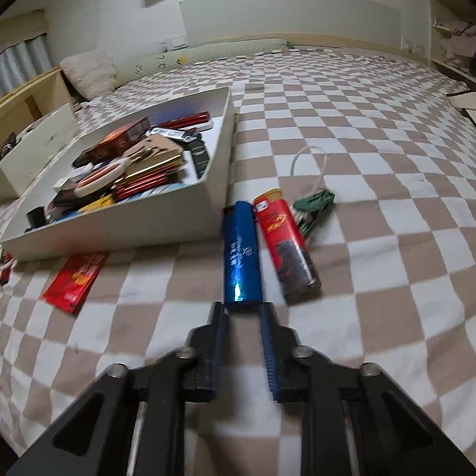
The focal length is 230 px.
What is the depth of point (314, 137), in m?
0.227
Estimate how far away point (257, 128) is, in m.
0.261
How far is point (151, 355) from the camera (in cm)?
11.3
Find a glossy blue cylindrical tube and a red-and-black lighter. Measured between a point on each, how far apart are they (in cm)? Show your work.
Glossy blue cylindrical tube: pixel (242, 256), depth ≈ 13.4 cm
Red-and-black lighter: pixel (286, 245), depth ≈ 13.0 cm
Difference in the image plane ≈ 2.6 cm
Depth difference = 13.4 - 13.0 = 0.4 cm
Straight-line distance = √(difference in the image plane² + depth difference²) = √(2.6² + 0.4²) = 2.6 cm
